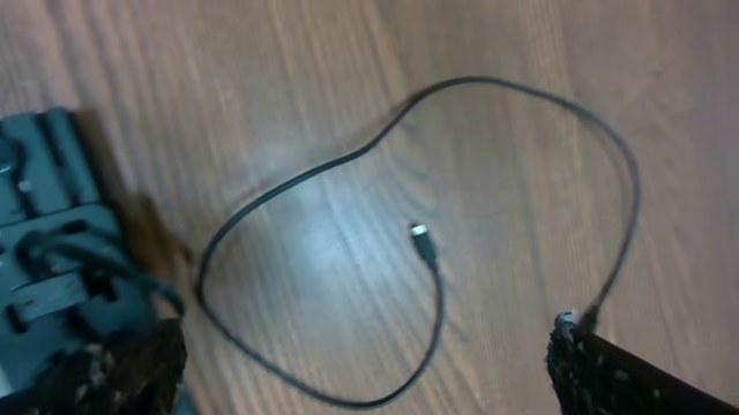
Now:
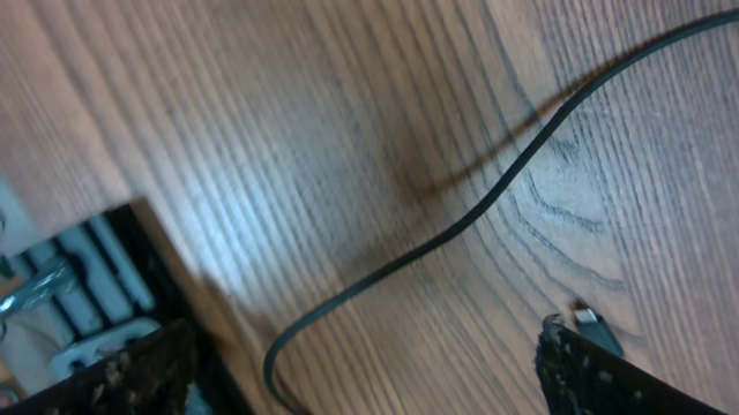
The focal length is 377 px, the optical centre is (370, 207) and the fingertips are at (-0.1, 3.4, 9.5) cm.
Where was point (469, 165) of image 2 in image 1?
[357, 130]
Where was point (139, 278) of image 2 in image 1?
[87, 172]
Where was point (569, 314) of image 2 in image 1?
[408, 232]
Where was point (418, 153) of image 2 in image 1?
[328, 116]
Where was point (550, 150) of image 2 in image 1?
[402, 129]
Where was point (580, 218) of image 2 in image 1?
[416, 172]
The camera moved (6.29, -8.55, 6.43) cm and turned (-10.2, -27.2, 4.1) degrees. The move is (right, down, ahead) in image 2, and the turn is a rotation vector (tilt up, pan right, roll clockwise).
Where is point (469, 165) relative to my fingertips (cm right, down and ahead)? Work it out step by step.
In image 1: (357, 130)
Lens distortion: small
With the camera's turn undone = (357, 130) rotated by (10.2, 27.2, -4.1) degrees = (543, 37)
Shift in y = 37 - 165 = -128 px
Pixels from centre = 37 - 207 = -170 px
Depth = (focal length * move down - pixels from centre * move ahead) / shift = (377 * (-8.55) - (-170) * 6.43) / (-128) = (-3223.35 - (-1093.1)) / (-128) = -2130.25 / (-128) = 16.6 cm
Right of the camera = (x - centre x) * depth / focal length = (469 - 370) * 16.6 / 377 = 4.4 cm
Down from the camera = (y - centre y) * depth / focal length = (165 - 207) * 16.6 / 377 = -1.8 cm
Offset = (right, down, depth) - fingertips = (4.4, -1.8, 16.6) - (-0.1, 3.4, 9.5) = (4.5, -5.2, 7.1) cm
Between the fingers? no
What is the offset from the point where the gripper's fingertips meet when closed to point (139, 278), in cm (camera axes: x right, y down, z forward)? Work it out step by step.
In image 1: (87, 172)
Lens distortion: small
With the camera's turn undone = (87, 172) rotated by (10.2, 27.2, -4.1) degrees = (299, 126)
Shift in x = 299 - 139 = 160 px
Pixels from centre = 299 - 370 = -71 px
Depth = (focal length * move right - pixels from centre * move ahead) / shift = (377 * 6.29 - (-71) * 6.43) / 160 = (2371.33 - (-456.53)) / 160 = 2827.86 / 160 = 17.7 cm
Right of the camera ~ -11.0 cm
Down from the camera ~ 3.4 cm
Offset = (right, down, depth) - fingertips = (-11.0, 3.4, 17.7) - (-0.1, 3.4, 9.5) = (-10.9, 0.0, 8.2) cm
Between the fingers? no
